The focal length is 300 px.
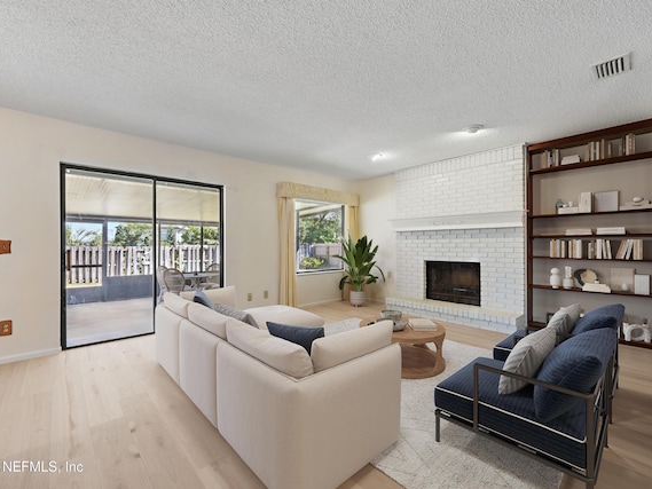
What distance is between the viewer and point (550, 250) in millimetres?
4274

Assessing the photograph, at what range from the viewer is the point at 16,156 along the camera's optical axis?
10.4ft

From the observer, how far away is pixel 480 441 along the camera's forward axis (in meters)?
1.88

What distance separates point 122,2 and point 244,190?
329 centimetres

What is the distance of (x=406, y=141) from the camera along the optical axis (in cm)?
416

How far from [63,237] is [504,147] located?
592 cm

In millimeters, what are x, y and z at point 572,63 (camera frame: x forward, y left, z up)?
(2375, -1902, 1399)

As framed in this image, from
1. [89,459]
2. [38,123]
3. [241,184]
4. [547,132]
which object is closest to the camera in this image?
[89,459]

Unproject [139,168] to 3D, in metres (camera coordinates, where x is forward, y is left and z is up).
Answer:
(3.94, 2.43, 0.98)

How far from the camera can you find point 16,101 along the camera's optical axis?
296 centimetres

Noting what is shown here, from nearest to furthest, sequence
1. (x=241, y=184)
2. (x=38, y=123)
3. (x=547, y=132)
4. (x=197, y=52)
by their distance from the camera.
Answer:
(x=197, y=52), (x=38, y=123), (x=547, y=132), (x=241, y=184)

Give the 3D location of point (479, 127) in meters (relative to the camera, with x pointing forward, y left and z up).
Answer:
(3.64, -1.82, 1.39)

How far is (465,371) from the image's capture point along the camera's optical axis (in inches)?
79.3

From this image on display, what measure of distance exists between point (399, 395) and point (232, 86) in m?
2.77

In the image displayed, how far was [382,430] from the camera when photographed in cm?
175

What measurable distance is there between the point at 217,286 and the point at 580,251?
5.11m

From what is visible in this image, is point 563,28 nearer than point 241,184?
Yes

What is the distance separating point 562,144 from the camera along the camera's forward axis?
13.7 ft

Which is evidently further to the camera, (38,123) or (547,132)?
(547,132)

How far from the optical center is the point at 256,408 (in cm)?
150

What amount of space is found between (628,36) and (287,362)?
301 centimetres

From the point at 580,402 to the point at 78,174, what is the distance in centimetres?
509

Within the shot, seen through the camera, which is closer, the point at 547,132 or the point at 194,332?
the point at 194,332
